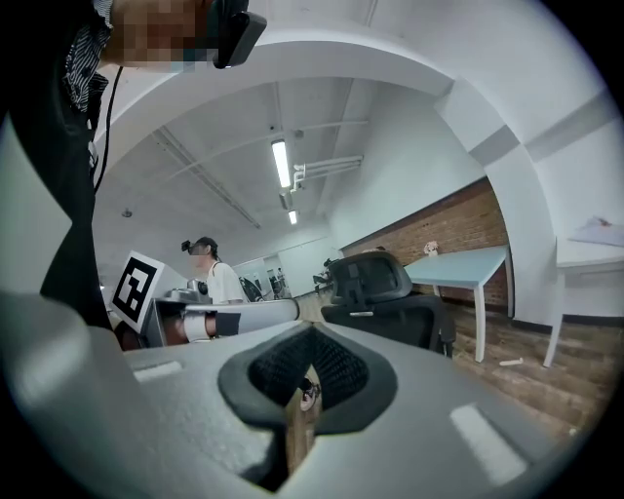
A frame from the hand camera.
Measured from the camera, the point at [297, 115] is 1.8 meters away.
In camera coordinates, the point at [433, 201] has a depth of 1.5 meters.
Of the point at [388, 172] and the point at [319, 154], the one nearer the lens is the point at [388, 172].
